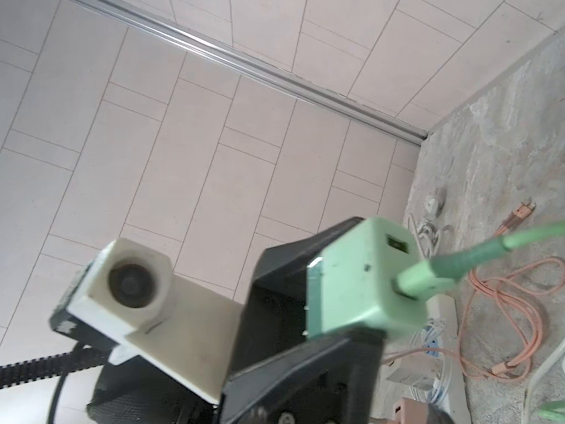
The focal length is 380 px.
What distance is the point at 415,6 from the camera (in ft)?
1.78

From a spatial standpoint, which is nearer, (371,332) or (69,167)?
(371,332)

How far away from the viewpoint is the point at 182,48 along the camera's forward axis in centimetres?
87.0

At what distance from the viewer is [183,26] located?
849mm

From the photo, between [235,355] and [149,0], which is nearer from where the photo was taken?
[235,355]

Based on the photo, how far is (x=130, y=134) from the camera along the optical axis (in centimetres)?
84.9

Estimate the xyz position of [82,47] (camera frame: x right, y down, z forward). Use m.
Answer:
(-0.398, -0.316, 0.859)

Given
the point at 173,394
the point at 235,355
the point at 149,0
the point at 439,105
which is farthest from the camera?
the point at 149,0

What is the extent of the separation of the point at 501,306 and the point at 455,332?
112mm

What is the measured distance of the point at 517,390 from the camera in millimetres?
332

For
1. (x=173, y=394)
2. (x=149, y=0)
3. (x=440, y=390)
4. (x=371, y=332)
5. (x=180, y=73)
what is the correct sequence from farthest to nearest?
(x=180, y=73)
(x=149, y=0)
(x=440, y=390)
(x=173, y=394)
(x=371, y=332)

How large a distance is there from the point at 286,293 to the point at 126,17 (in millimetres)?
830

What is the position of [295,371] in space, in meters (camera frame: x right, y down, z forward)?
(0.006, 0.056, 0.141)

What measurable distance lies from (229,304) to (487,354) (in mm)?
330

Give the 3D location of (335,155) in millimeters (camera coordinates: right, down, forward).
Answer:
(130, -120, 871)

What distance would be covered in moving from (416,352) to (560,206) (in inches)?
8.62

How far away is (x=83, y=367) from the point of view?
0.680 ft

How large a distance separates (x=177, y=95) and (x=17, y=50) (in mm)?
301

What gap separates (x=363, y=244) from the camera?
0.453 feet

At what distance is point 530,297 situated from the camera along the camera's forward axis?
351mm

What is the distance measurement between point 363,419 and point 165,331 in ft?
0.33

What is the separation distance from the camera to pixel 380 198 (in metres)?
0.86
